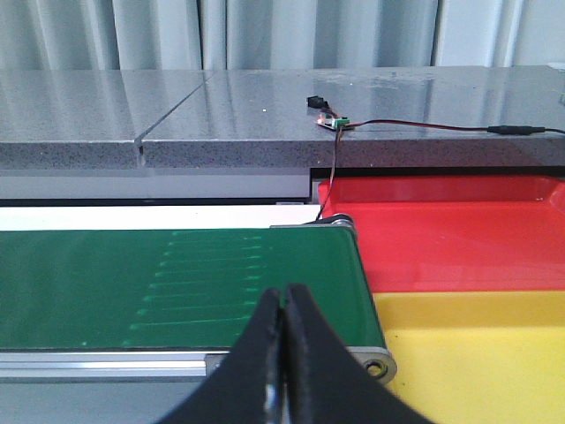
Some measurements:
- left/right + up/down from the gripper's centerline to the yellow plastic tray @ [479, 357]
Use cm. A rough figure will do.
- 15 cm right / 16 cm down
- In gripper-forward terms, how far away is the yellow plastic tray @ [479, 357] from the tips? Use cm. A rough figure will do.
- 18 cm
- Is the red plastic tray @ [436, 233] left or right of the robot hand?
- right
- Project the fingertip-to-red plastic tray @ [436, 233] vector onto the approach axis: how long is it? Use cm. A rough figure will do.
- 38 cm
